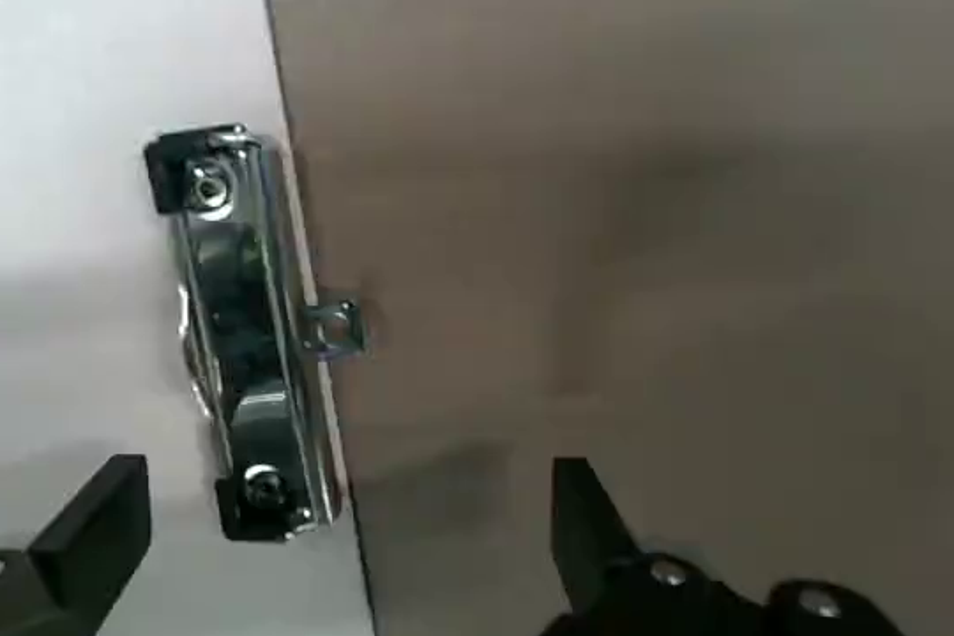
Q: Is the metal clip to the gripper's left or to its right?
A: Left
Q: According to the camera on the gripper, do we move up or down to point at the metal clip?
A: Up
